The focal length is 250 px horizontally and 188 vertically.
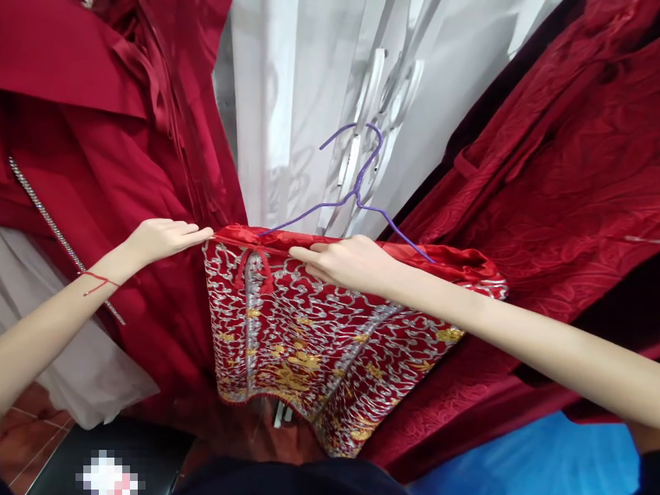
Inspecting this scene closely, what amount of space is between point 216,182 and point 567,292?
1.749 feet

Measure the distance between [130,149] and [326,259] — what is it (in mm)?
326

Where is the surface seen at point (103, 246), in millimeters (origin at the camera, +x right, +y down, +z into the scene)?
(-399, -2, 347)

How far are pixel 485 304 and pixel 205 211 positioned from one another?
0.46 m

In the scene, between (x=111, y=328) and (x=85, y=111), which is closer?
(x=85, y=111)

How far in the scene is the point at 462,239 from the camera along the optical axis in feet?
1.38

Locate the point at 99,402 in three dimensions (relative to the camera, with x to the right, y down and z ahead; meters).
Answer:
(-0.634, 0.580, 0.557)

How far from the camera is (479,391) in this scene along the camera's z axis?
43.6 cm

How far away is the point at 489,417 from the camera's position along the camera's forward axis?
49.2cm

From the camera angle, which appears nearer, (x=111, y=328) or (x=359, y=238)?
(x=359, y=238)

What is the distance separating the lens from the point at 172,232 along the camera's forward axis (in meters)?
0.28

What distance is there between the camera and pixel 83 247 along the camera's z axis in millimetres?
328

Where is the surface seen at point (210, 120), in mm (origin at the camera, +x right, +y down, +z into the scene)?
(-212, -306, 393)

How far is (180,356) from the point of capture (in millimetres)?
667

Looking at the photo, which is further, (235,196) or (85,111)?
(235,196)

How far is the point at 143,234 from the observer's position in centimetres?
26.8

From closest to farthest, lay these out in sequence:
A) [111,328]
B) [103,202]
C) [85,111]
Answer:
[85,111], [103,202], [111,328]

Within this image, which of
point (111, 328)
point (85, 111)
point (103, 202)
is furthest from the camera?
point (111, 328)

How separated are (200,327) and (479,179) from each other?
772 millimetres

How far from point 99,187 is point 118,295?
0.32 metres

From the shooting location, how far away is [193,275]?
1.725 feet

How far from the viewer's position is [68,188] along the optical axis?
0.27 metres

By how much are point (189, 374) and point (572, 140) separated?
3.530 feet
